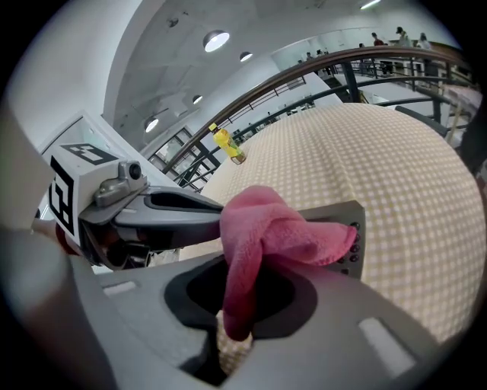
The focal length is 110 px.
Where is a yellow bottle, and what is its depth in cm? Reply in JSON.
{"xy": [222, 137], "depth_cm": 45.4}
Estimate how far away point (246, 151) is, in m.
0.61
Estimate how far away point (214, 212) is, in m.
0.12
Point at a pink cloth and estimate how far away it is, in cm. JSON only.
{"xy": [272, 231], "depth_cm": 8.0}
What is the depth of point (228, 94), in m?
5.31
